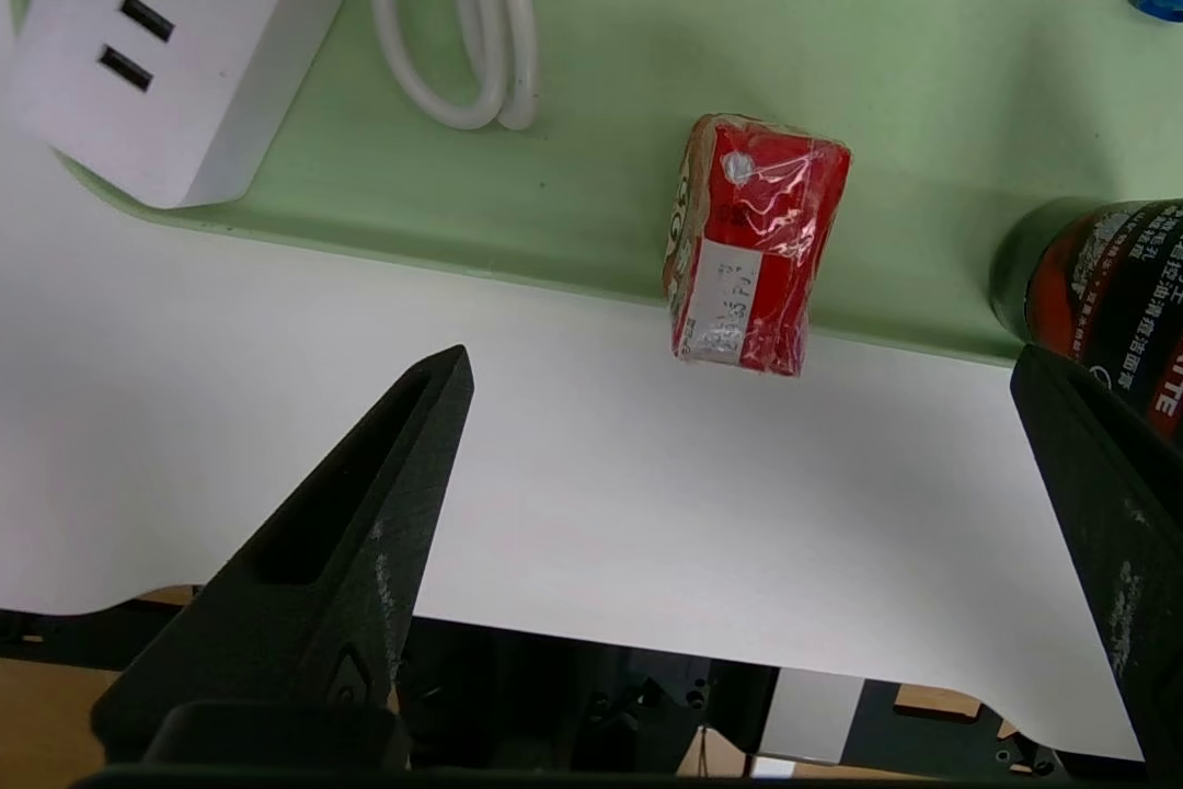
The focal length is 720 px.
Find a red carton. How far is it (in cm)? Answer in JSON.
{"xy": [762, 171], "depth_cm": 12.8}
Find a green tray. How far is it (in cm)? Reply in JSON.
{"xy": [1006, 102], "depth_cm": 21.2}
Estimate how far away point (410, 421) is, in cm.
10.5
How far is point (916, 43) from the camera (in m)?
0.207
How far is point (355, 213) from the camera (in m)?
0.223
